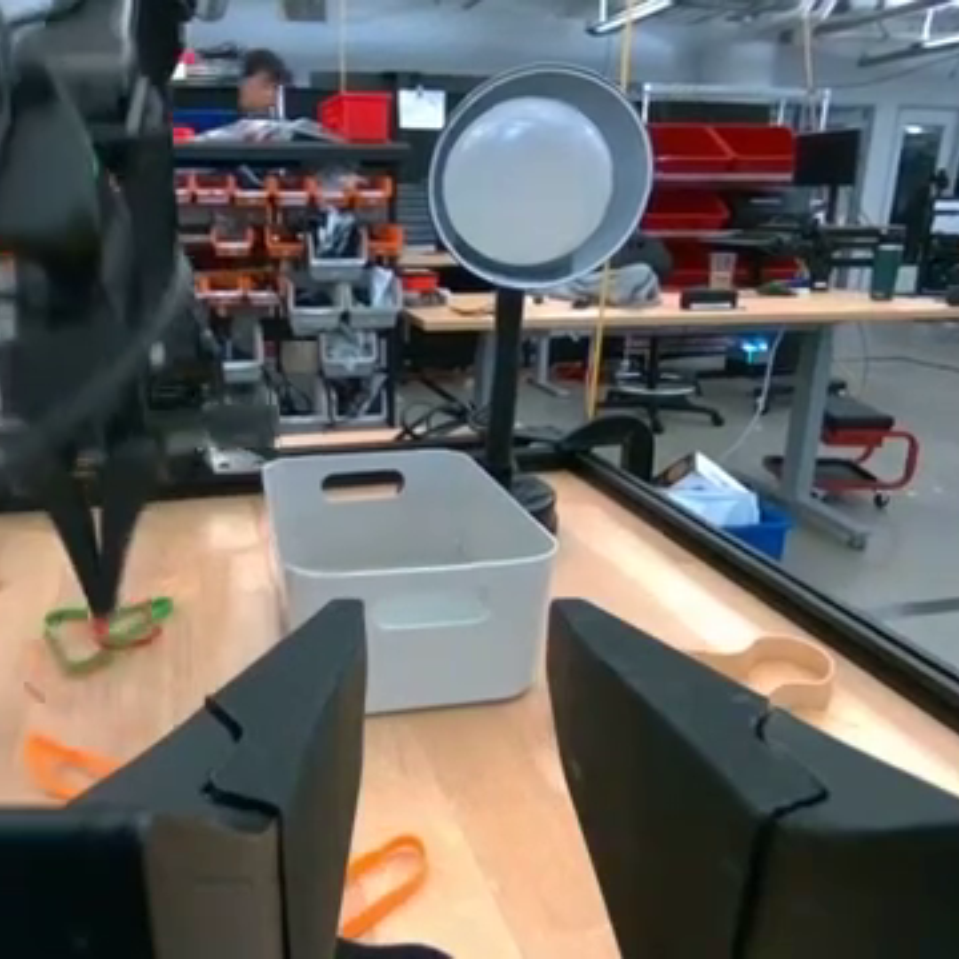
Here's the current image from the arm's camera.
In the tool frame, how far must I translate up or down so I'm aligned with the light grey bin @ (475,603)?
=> Down 14.4 cm.
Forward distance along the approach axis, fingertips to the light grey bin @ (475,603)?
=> 27.6 cm.
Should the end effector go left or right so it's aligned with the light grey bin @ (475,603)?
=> Right.
